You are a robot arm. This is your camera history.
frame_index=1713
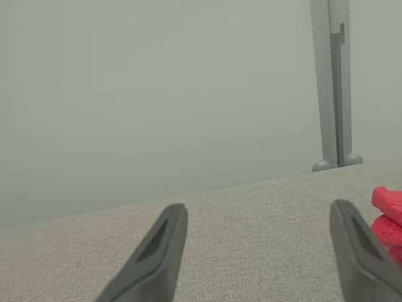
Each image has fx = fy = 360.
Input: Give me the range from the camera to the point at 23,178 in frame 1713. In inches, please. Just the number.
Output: 29.2
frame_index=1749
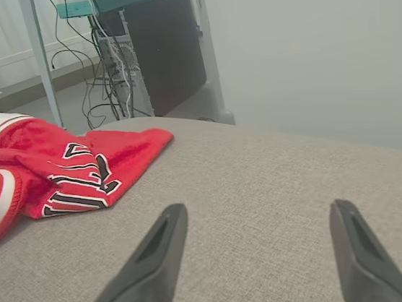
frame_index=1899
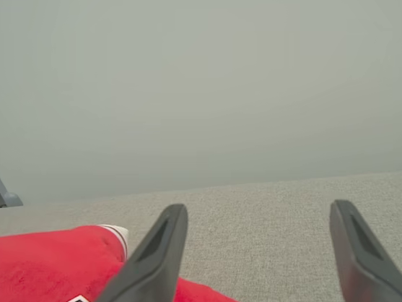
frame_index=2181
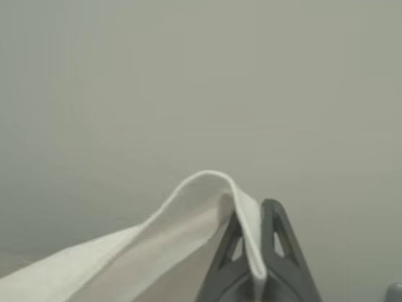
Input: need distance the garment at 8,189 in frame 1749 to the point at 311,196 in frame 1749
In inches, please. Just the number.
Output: 10.3
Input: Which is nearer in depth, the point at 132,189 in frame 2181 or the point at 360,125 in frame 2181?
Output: point at 360,125 in frame 2181
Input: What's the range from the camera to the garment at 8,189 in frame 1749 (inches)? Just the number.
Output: 13.1
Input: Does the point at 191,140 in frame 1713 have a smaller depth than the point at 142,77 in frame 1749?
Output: Yes.
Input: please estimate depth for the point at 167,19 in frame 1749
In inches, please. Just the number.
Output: 50.1
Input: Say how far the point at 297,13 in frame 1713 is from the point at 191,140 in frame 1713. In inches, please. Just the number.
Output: 11.9
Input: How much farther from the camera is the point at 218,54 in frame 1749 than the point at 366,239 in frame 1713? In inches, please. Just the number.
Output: 26.2
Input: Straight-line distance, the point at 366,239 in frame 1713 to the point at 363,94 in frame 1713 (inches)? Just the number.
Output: 25.0
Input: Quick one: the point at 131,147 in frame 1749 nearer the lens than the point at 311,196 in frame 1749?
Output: No.
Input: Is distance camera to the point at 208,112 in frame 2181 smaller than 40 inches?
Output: Yes.
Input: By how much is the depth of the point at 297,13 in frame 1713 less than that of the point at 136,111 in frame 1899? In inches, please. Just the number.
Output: 4.3
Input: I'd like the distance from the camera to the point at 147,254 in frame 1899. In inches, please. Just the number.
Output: 3.5
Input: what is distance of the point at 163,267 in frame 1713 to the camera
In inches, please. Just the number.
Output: 3.4
